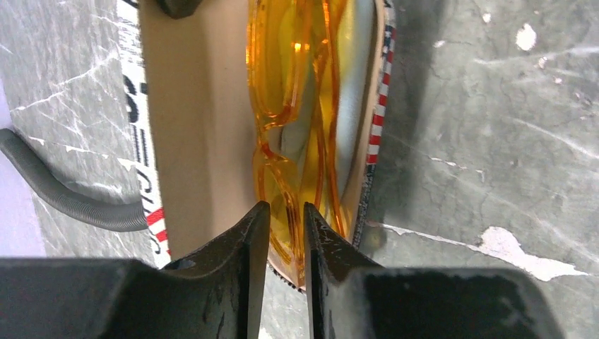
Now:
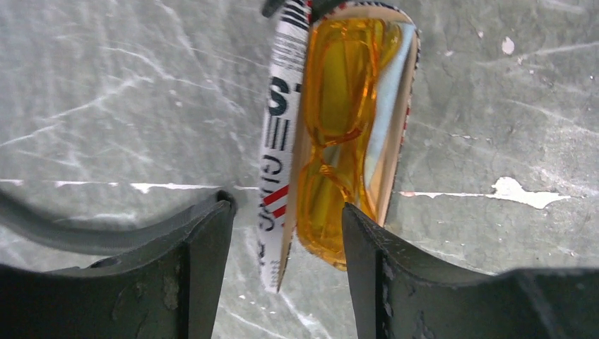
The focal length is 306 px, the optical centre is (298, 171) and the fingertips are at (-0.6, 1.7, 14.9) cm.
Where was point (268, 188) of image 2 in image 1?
[146, 204]
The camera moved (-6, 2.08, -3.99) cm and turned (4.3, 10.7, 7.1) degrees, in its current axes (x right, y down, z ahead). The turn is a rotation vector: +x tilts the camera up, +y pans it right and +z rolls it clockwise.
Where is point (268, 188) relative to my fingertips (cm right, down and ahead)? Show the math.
In image 1: (146, 204)
Lens distortion: small
With the camera's turn undone = (146, 204) rotated by (-4.3, -10.7, -7.1) degrees = (71, 258)
Parallax in x = 71 - 268 = -197 px
Pixels from centre = 71 - 298 = -227 px
Depth = (focal length * move right - pixels from centre * move ahead) / parallax = (306 * (-6) - (-227) * (-3.99)) / (-197) = (-1836 - 905.73) / (-197) = -2741.73 / (-197) = 13.9 cm
Right of the camera = (x - centre x) * depth / focal length = (268 - 298) * 13.9 / 306 = -1.4 cm
Down from the camera = (y - centre y) * depth / focal length = (188 - 171) * 13.9 / 306 = 0.8 cm
Offset = (right, down, depth) - fingertips = (-1.4, 0.8, 13.9) - (-0.6, 1.7, 14.9) = (-0.8, -0.9, -1.0) cm
Between the fingers? maybe
